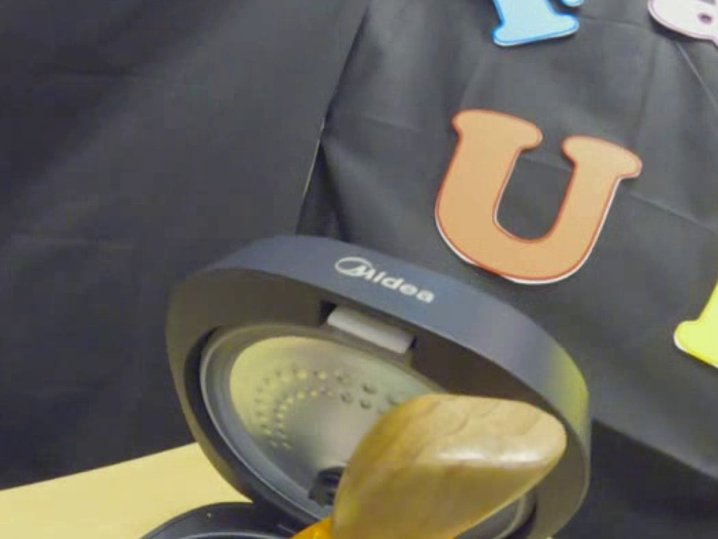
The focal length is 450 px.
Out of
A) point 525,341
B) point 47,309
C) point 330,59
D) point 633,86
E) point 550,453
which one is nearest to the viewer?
point 550,453

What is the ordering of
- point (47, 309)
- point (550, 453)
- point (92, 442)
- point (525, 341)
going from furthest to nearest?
1. point (92, 442)
2. point (47, 309)
3. point (525, 341)
4. point (550, 453)

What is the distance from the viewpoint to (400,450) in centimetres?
7.3

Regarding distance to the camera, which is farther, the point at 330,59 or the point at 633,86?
the point at 330,59

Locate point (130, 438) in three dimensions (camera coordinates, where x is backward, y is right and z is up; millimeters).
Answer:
(-1040, -658, -514)

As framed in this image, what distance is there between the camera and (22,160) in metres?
0.733

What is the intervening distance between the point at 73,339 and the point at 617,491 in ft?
4.008

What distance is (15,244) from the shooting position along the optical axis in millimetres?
772

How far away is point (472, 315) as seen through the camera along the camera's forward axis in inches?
5.27

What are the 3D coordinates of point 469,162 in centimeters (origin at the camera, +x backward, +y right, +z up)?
(-69.0, 17.8, 20.5)

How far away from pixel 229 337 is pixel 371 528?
125 millimetres

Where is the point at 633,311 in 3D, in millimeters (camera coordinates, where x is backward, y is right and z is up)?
(-583, 424, -54)

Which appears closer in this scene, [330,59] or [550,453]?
[550,453]

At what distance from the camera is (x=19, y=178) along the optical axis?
74.1 centimetres

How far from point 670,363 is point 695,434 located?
14.4cm

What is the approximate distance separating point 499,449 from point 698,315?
26.60 inches

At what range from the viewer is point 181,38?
818 millimetres

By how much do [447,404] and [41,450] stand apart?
130.6cm

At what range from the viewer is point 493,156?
0.674 meters

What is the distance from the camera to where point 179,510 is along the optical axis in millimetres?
420

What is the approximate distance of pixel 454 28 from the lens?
2.194ft

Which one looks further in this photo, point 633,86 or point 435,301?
point 633,86

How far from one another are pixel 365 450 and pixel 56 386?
3.795 feet
